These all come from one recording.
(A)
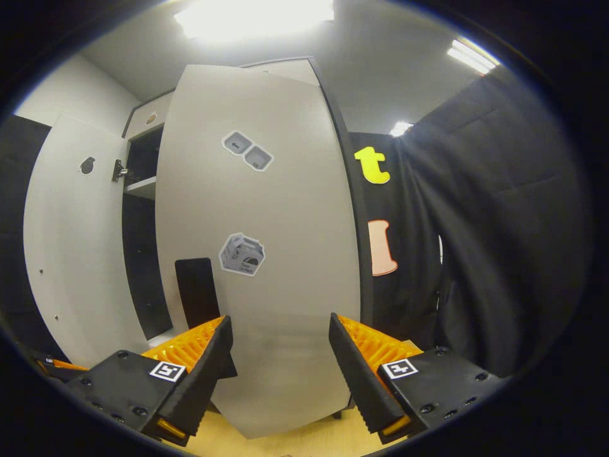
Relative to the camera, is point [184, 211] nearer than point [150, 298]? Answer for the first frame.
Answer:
yes
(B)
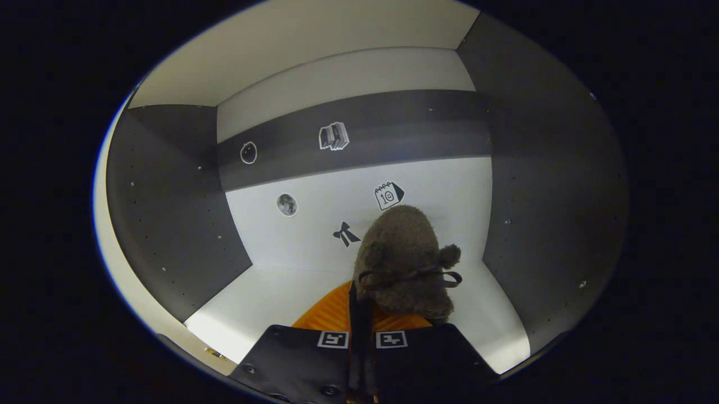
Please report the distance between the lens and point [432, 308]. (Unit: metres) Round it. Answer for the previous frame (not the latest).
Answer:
Roughly 0.83 m.
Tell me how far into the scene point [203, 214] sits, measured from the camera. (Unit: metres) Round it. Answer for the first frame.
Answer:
Point [203, 214] sits about 0.22 m away.
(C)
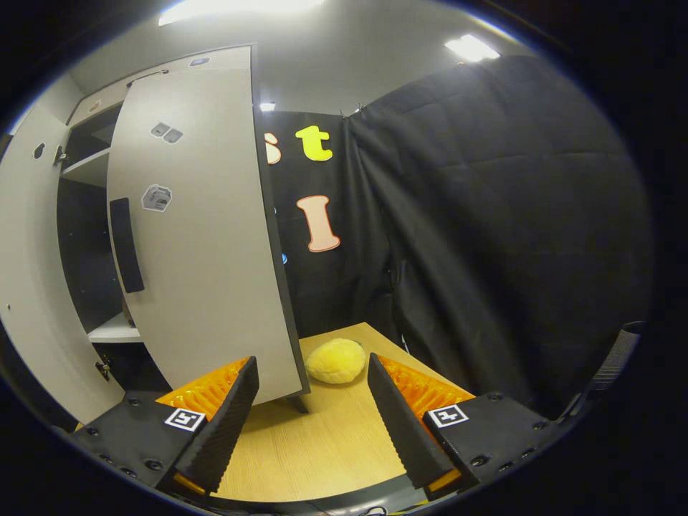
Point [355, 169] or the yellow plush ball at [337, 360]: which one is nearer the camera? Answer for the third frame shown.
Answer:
The closer one is the yellow plush ball at [337, 360].
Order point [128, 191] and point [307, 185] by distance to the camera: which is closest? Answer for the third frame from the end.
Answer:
The nearer one is point [307, 185].
